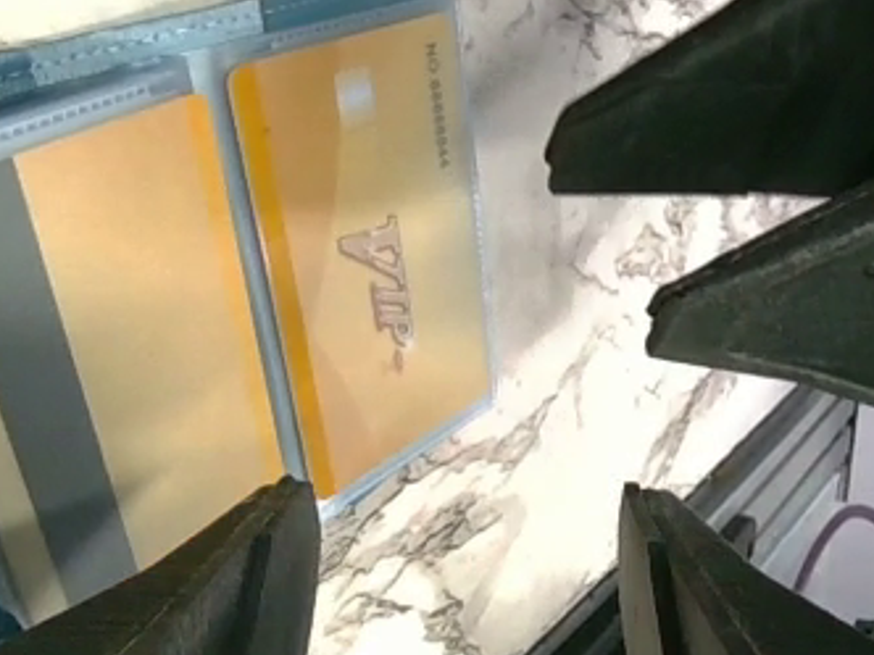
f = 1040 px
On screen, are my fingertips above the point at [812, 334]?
No.
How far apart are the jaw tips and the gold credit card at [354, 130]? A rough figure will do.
3in.
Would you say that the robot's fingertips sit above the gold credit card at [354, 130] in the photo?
No.
